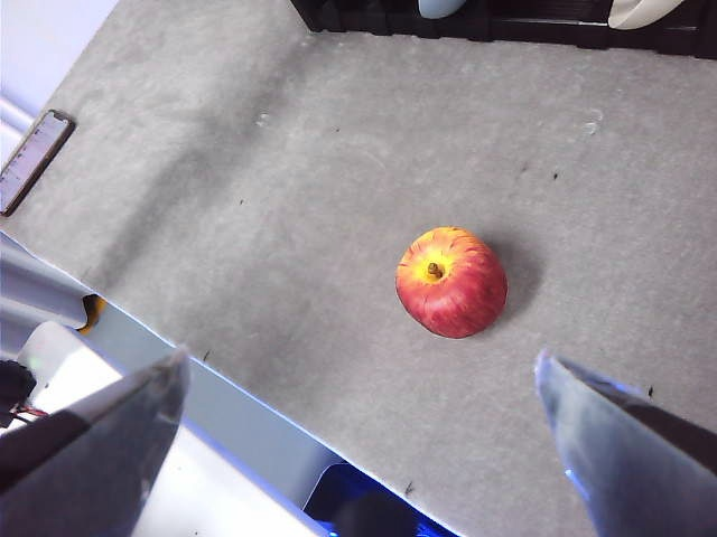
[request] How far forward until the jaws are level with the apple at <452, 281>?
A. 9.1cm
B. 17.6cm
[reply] B
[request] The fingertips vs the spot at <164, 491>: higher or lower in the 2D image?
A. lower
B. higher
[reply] B
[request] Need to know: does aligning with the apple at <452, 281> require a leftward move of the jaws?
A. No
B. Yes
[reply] A
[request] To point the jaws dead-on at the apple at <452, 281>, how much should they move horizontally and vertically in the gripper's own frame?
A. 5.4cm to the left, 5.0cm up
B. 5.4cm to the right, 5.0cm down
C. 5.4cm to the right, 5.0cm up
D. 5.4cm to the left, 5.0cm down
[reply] B
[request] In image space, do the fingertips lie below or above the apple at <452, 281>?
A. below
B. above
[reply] A
